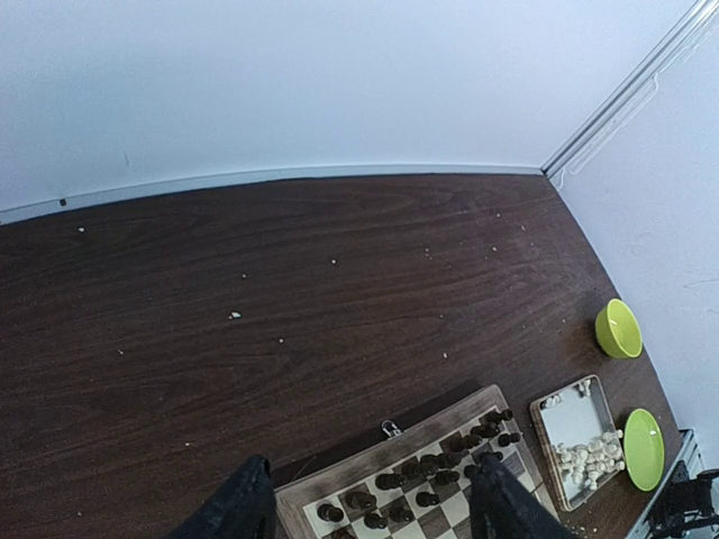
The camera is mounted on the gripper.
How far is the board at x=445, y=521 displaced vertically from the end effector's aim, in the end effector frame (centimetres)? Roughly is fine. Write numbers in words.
Twenty-seven centimetres down.
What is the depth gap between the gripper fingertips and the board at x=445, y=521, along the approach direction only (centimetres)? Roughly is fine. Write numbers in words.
Thirteen centimetres.
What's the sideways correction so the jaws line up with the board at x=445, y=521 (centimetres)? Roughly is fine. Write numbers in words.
Seven centimetres right.
